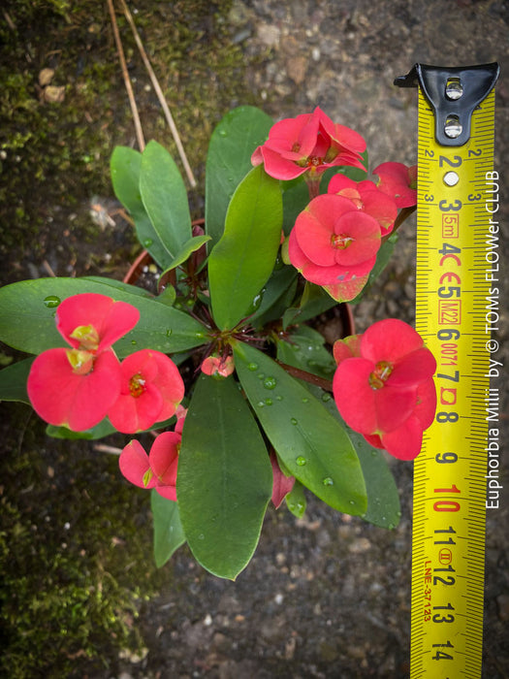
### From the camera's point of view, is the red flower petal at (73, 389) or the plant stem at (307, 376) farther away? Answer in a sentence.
I think the plant stem.

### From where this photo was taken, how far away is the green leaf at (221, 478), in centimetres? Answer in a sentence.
The depth is 18.0 cm.

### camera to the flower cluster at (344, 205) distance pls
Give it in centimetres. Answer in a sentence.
It's about 15.9 cm away.

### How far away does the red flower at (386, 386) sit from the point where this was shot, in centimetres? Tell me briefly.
15.5 cm.

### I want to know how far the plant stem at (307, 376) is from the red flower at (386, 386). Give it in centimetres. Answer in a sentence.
It comes to 3.9 cm.

